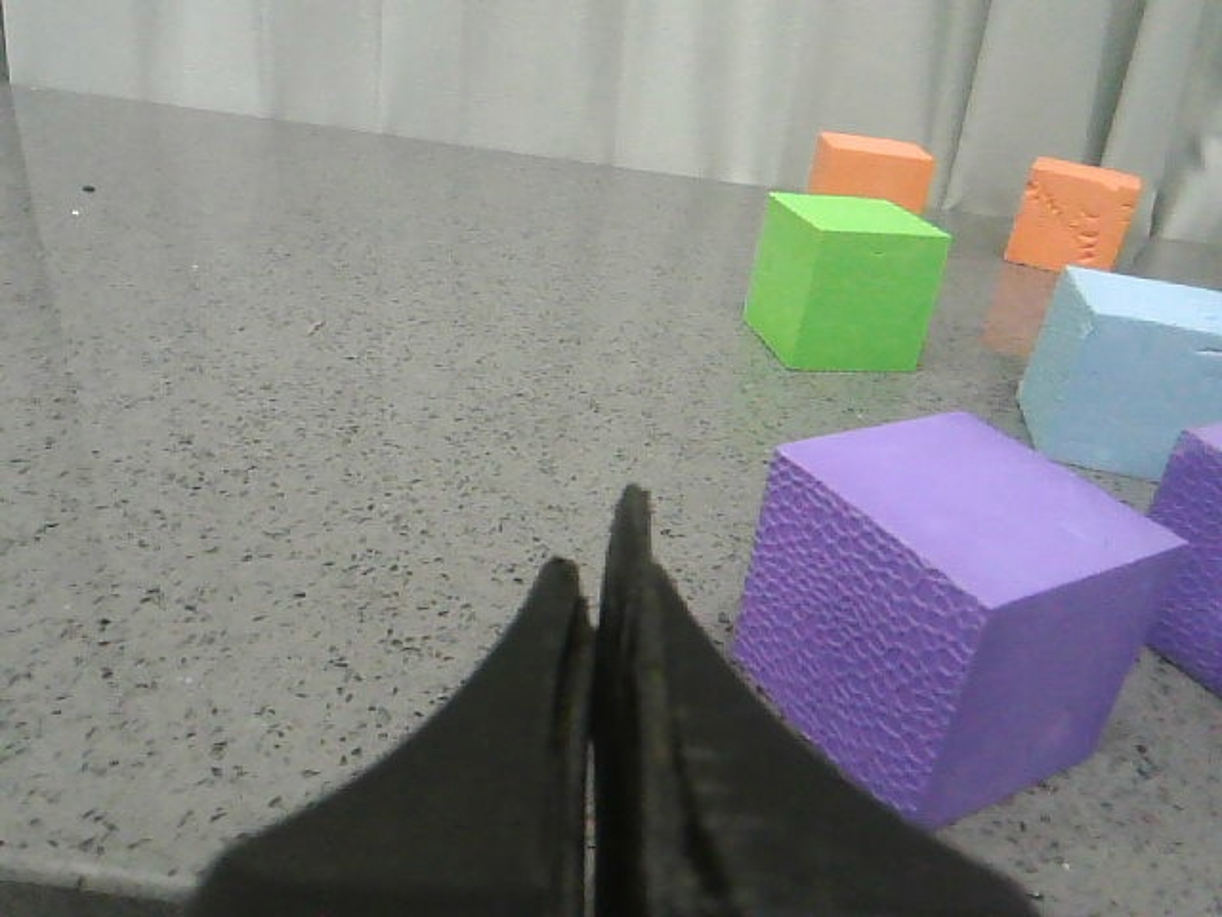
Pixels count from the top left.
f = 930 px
> If we cropped this photo down to only its left half, would the green cube seen at <844, 281> still be in it?
(1) yes (2) no
2
> Moving the green cube seen at <844, 281> which way, right or left, would make it less off-centre in the picture?
(1) left (2) right
1
> A time-of-flight sensor at the camera times light round trips. Which gives the shorter round trip: the green cube seen at <844, 281> or the purple cube seen at <946, 602>?
(1) the green cube (2) the purple cube
2
> Placing a thin print of this photo face down on a lightbox and looking down through the paper, which side would the purple cube seen at <946, 602> appear on: left or right?
(1) left (2) right
1
